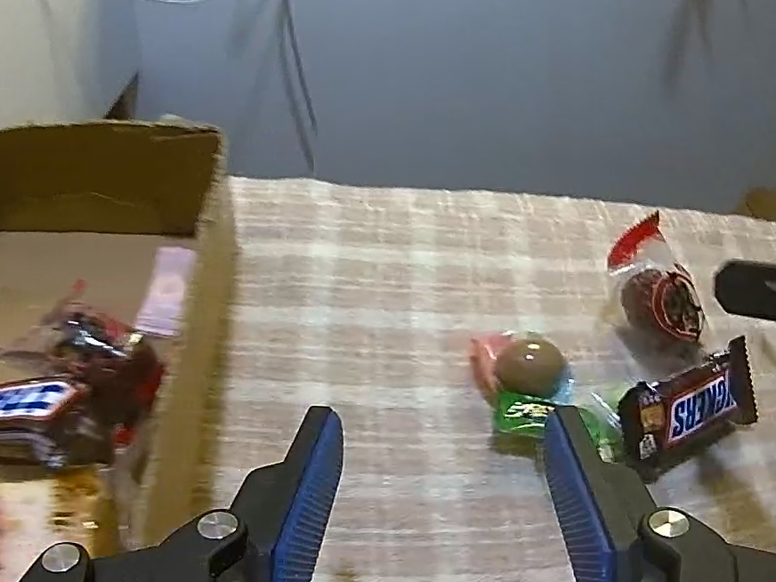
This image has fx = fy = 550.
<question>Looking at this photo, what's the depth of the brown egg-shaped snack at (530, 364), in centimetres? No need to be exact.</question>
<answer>Roughly 21 cm from the viewpoint.</answer>
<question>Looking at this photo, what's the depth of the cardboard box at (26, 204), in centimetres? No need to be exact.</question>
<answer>Roughly 23 cm from the viewpoint.</answer>
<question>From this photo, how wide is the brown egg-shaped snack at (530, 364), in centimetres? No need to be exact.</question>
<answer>3 cm</answer>
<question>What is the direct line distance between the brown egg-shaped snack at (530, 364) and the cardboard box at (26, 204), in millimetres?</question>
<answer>Roughly 268 mm in a straight line.</answer>
